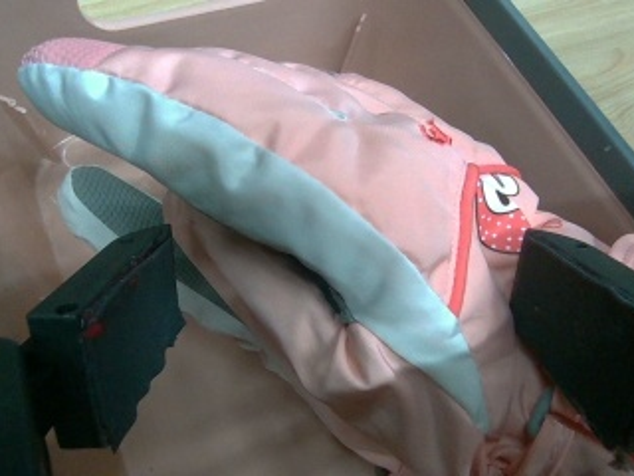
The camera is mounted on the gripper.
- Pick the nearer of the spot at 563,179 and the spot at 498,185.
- I'd say the spot at 498,185.
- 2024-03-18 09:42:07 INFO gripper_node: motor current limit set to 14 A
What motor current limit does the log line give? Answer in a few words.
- 14 A
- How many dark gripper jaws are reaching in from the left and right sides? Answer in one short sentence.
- There are two dark gripper jaws.
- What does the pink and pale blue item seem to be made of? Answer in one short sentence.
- It seems to be made of padded fabric.
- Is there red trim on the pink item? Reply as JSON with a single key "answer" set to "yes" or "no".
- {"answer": "yes"}
